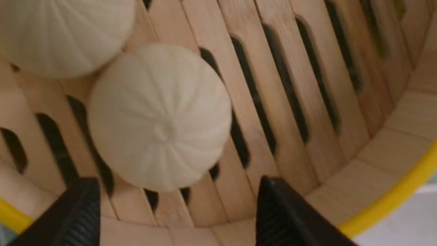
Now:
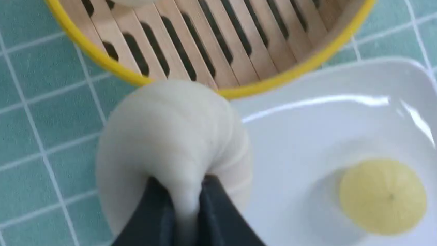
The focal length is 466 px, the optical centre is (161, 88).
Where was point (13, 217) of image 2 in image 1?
out of view
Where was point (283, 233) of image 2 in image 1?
out of view
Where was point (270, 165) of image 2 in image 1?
out of view
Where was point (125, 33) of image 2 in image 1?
[41, 116]
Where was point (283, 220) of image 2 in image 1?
out of view
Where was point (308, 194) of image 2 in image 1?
out of view
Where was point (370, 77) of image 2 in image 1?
hidden
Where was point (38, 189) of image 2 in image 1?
out of view
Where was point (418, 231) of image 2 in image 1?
out of view
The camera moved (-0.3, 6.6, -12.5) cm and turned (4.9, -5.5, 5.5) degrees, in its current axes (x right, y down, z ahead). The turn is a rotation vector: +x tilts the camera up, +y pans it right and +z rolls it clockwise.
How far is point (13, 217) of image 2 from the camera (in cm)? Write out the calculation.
In image 1: out of view, so can't triangulate
Estimated depth ≈ 32.7 cm
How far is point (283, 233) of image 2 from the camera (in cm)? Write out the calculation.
In image 1: out of view, so can't triangulate
Estimated depth ≈ 32.3 cm
